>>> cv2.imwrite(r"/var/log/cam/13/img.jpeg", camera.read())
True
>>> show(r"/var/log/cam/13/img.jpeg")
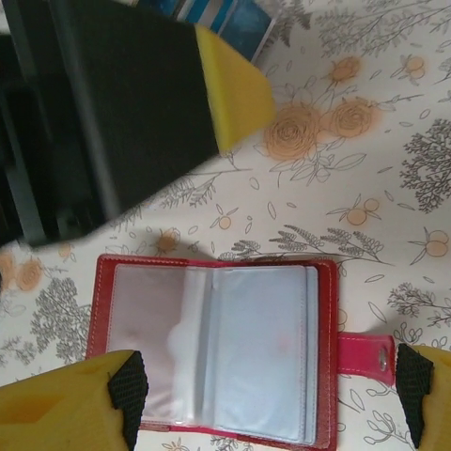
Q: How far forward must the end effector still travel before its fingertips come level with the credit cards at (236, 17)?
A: Roughly 22.6 centimeters.
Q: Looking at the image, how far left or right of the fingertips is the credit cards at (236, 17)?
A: Left: 2.1 centimeters.
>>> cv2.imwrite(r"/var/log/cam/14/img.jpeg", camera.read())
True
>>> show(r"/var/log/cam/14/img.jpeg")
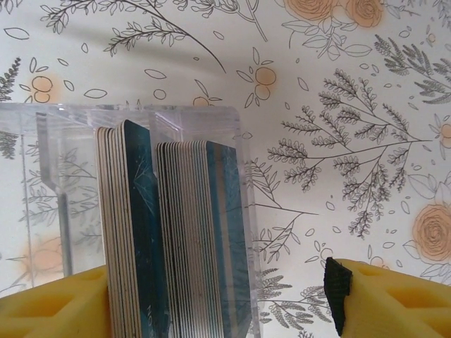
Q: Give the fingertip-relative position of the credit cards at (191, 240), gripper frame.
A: Left: 1.2 centimeters, up: 1.9 centimeters, back: 0.6 centimeters.
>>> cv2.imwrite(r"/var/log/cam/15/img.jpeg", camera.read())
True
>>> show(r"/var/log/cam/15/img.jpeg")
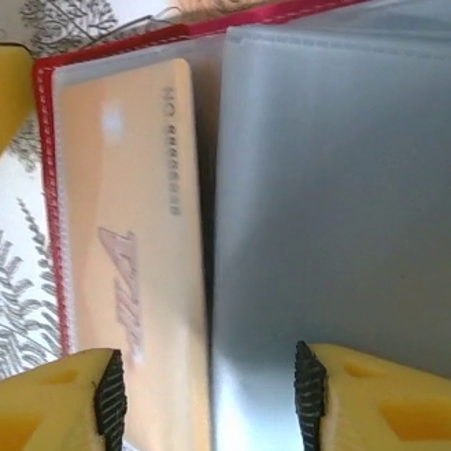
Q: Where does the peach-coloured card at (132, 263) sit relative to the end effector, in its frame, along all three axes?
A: Left: 1.7 centimeters, up: 0.1 centimeters, forward: 3.1 centimeters.
